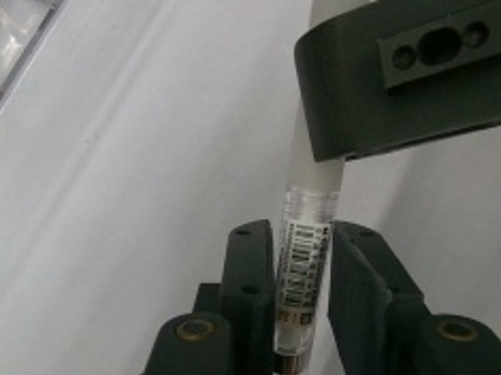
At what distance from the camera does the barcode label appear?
8.6 centimeters
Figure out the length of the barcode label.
2.0 centimeters
